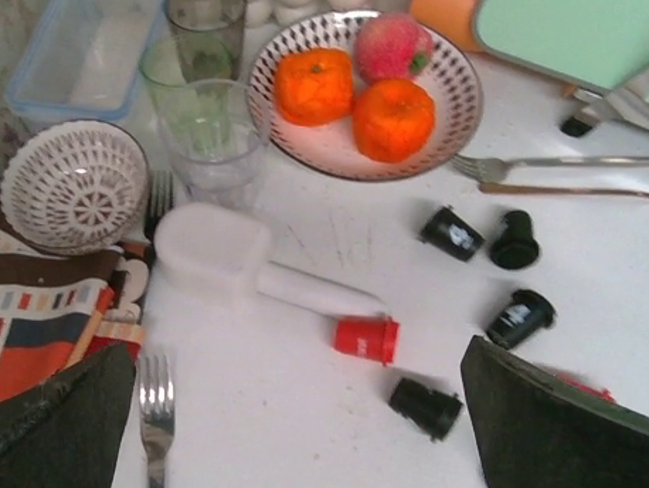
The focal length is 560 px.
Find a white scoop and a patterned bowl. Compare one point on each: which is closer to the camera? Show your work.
White scoop: pixel (211, 247), depth ≈ 41.1 cm
Patterned bowl: pixel (72, 190), depth ≈ 45.3 cm
Compare the depths: 41.1 < 45.3
Closer: white scoop
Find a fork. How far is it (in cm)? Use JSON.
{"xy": [155, 382], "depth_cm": 40.3}
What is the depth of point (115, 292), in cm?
41.9
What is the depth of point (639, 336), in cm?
41.8
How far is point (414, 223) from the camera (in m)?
0.47
